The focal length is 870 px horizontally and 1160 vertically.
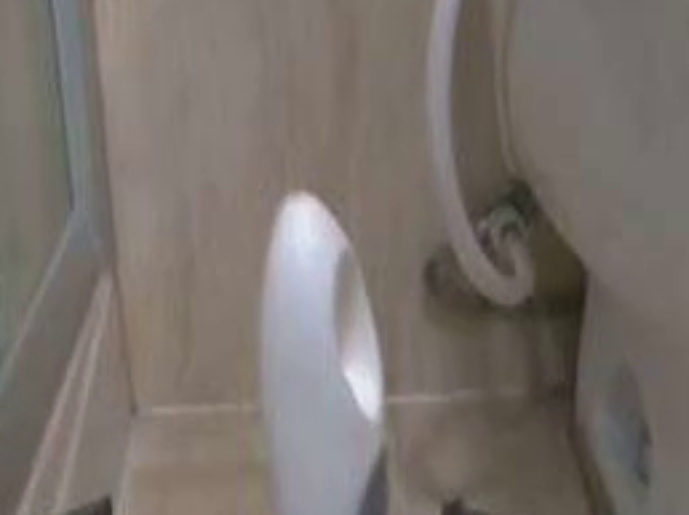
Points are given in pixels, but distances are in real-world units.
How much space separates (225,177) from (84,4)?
0.179 metres

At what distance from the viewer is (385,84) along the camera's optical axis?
819 millimetres

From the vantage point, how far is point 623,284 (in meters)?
0.584

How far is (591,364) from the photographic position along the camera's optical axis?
82.0cm

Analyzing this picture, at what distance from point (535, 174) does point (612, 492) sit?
0.773 ft

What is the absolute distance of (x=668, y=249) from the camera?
514 mm

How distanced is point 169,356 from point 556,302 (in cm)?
39.2

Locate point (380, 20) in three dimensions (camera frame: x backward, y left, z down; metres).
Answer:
(-0.800, -0.029, -0.162)

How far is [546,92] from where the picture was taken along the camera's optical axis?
615mm

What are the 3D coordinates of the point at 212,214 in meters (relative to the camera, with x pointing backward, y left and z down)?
(-0.834, 0.132, -0.030)

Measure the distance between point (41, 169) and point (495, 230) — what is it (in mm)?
404

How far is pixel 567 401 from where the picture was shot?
3.009 feet

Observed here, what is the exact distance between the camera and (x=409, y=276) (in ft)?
2.887

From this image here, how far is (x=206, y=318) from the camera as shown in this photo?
33.99 inches

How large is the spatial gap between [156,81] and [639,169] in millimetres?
438

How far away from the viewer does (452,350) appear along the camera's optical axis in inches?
35.75

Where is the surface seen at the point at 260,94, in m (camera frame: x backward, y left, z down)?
(-0.806, 0.082, -0.113)
